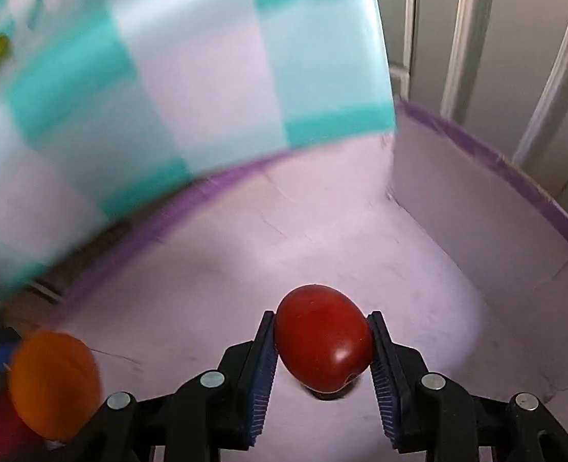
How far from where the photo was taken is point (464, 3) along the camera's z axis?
0.252 meters

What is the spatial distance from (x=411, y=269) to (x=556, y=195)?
330 mm

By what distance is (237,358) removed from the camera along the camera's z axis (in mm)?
91

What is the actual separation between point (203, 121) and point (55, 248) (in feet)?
0.378

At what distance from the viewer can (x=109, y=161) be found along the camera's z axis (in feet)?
0.420

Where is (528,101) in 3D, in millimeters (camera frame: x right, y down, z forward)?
(305, -174, 286)

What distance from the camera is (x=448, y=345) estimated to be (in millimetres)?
207

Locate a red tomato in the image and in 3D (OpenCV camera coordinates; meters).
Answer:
[323,345], at (0.012, 0.036, 0.093)

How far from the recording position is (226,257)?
232 mm

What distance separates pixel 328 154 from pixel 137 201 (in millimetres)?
123

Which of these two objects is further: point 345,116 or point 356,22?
point 345,116

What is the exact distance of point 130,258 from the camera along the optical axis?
0.187 metres

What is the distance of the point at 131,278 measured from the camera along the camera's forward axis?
196mm

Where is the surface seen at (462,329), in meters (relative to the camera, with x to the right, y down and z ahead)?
(0.139, 0.078, 0.210)

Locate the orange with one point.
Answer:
(54,385)

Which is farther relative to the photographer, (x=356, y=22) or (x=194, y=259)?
(x=194, y=259)

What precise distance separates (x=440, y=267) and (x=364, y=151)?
115 millimetres

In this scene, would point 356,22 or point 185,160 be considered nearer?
point 356,22

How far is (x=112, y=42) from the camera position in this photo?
0.304 feet
